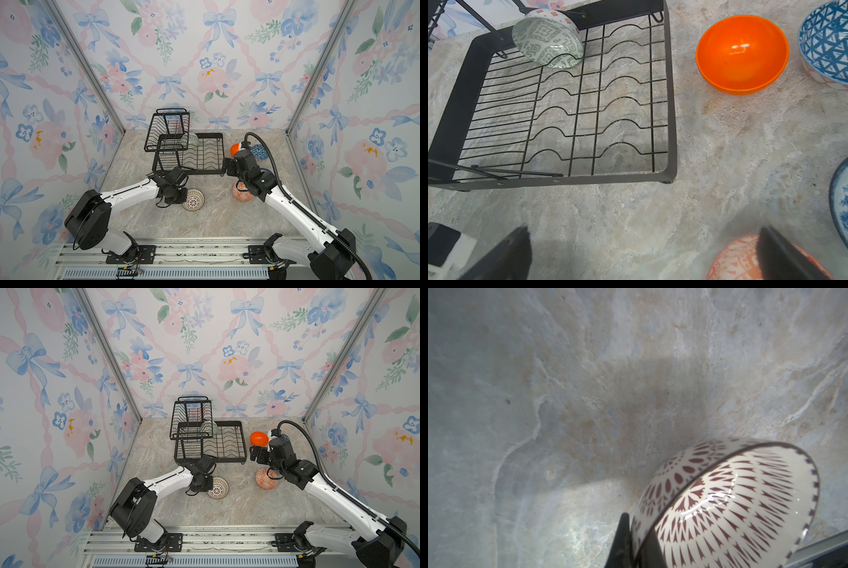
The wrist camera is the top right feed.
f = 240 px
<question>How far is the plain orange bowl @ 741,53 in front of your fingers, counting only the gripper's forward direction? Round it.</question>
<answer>11 inches</answer>
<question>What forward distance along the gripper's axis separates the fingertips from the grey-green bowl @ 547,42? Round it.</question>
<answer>15 inches</answer>
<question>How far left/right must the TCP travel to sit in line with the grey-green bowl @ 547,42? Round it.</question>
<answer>7 inches left</answer>
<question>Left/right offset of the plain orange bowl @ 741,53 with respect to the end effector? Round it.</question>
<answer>6 inches right</answer>
